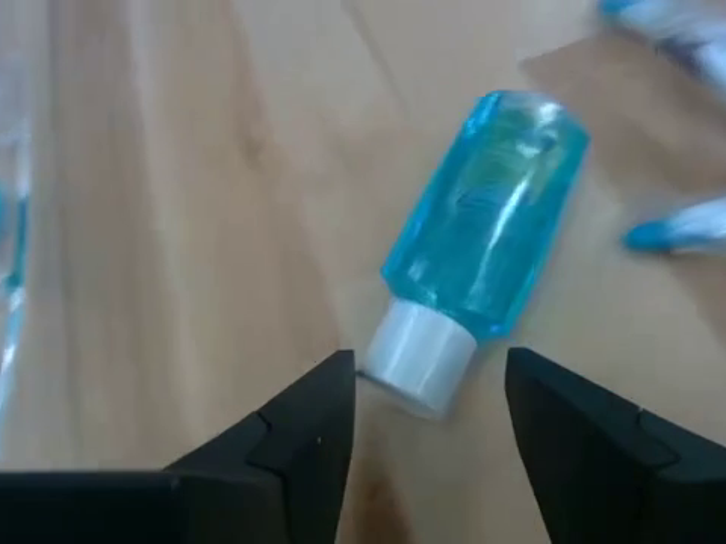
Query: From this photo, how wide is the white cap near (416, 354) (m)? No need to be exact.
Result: ~0.02 metres.
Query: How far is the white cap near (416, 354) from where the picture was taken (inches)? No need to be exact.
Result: ~4 inches.
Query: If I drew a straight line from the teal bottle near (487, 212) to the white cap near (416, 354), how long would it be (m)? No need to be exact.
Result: ~0.04 metres.
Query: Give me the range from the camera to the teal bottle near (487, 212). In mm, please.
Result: ~118 millimetres.
